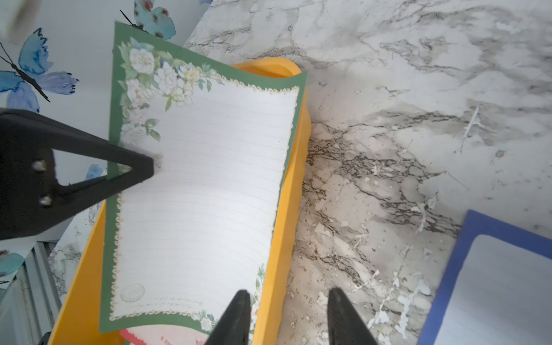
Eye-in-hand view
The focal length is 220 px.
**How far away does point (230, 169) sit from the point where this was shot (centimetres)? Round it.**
19 cm

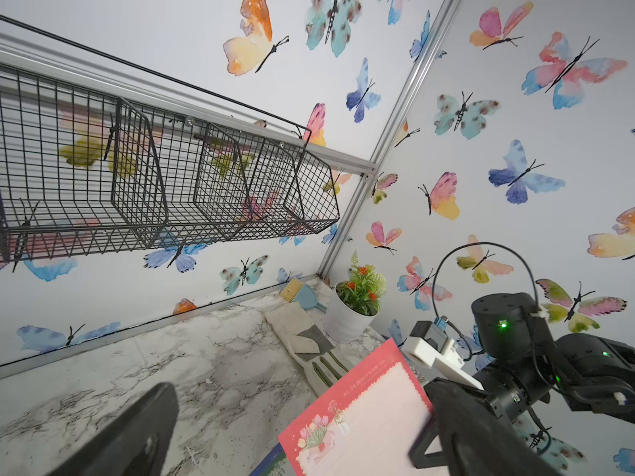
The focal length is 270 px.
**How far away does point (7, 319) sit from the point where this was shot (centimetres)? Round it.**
35 cm

